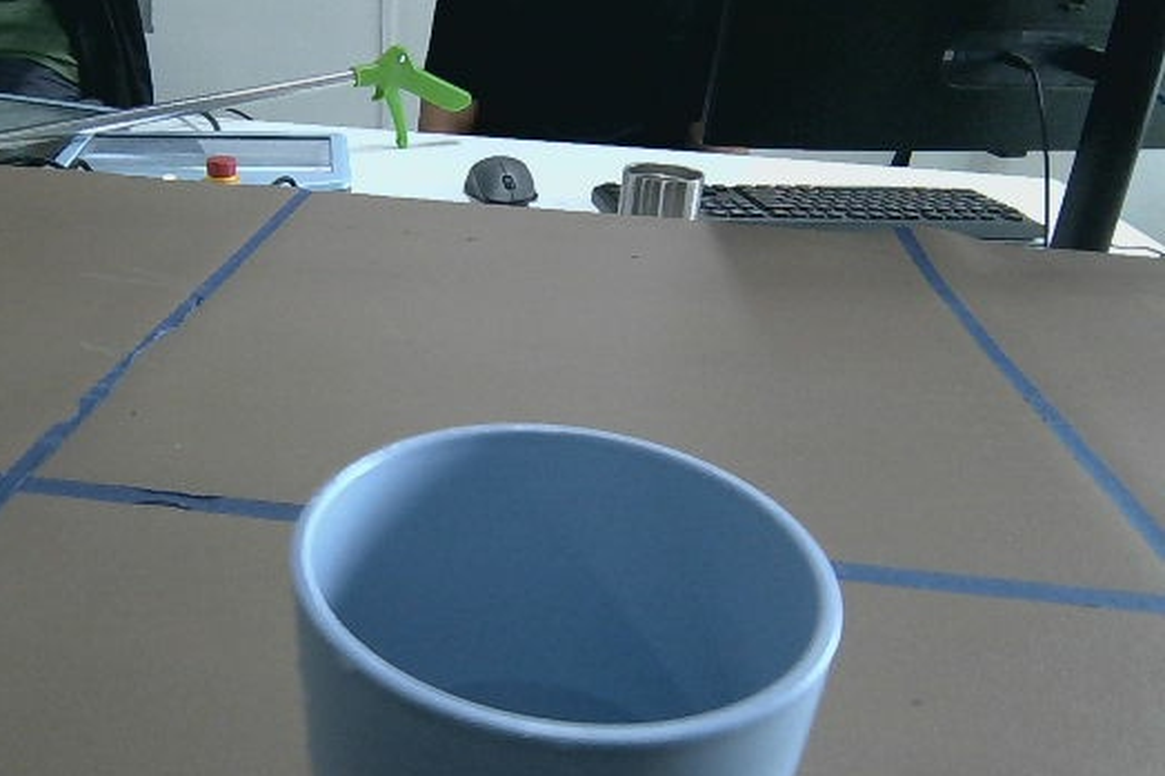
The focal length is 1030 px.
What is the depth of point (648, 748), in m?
0.12
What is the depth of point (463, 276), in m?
0.57
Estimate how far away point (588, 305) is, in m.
0.54
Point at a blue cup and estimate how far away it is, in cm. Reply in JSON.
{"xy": [570, 634], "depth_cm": 19.4}
